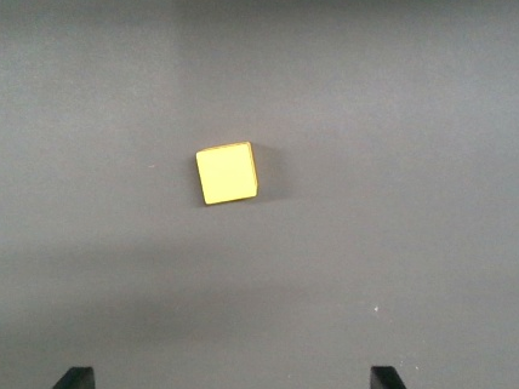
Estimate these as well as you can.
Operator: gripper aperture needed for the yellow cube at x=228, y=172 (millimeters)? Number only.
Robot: 50
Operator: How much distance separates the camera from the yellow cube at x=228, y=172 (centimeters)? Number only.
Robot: 44.1
